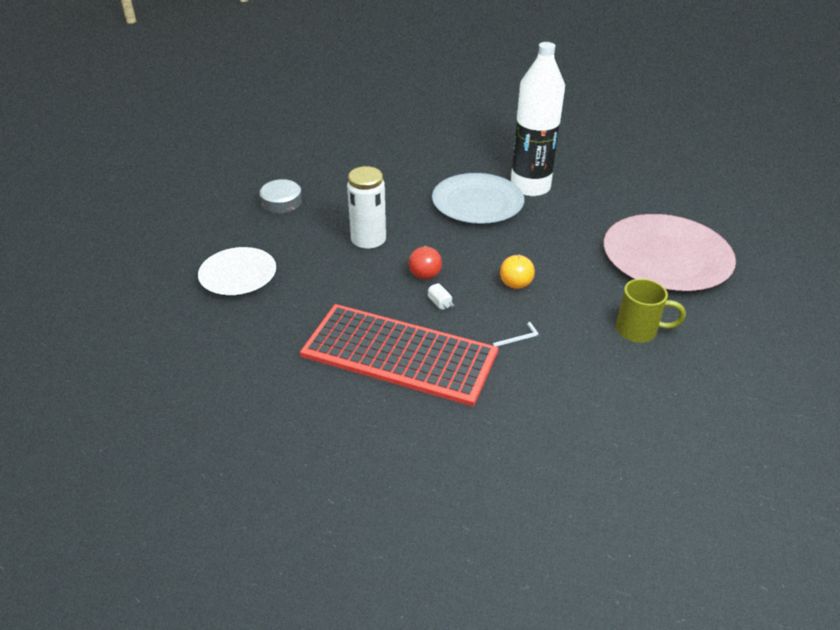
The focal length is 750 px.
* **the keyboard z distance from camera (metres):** 1.22
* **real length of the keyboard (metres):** 0.30
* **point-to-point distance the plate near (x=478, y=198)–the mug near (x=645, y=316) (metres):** 0.51
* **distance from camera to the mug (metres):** 1.23
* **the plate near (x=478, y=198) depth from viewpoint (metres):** 1.60
